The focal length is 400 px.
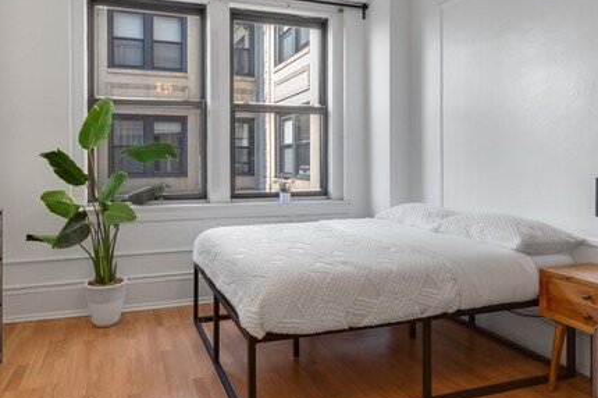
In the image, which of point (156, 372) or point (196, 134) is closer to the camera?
point (156, 372)

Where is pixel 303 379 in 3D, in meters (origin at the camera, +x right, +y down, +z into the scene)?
(0.01, 0.98, 2.31)

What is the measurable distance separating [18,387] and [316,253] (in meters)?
1.72

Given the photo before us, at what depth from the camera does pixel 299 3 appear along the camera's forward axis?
364 centimetres

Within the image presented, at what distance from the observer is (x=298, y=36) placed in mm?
3973

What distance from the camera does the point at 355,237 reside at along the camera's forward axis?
2609mm

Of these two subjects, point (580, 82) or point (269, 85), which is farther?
point (269, 85)

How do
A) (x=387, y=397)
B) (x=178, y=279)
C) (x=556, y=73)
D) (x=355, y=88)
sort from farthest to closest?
(x=355, y=88) → (x=178, y=279) → (x=556, y=73) → (x=387, y=397)

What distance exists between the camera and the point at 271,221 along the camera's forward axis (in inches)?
143

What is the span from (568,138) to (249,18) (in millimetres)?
2617

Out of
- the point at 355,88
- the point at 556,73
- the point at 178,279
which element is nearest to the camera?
the point at 556,73

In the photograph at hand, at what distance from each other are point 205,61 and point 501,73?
232 cm

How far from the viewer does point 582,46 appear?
2483 mm

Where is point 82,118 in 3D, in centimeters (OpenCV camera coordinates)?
(-175, -64, 297)

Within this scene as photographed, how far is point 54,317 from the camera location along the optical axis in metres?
2.90

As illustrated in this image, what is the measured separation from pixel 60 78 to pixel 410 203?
299 centimetres

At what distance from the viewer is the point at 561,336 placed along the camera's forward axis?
7.53 ft

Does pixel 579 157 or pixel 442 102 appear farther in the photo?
pixel 442 102

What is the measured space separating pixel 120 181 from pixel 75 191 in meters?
0.54

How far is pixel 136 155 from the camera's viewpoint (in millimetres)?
2785

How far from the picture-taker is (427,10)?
3525 millimetres

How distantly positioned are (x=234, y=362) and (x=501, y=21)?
9.47 ft

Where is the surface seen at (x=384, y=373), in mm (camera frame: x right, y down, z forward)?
(459, 974, 2426)
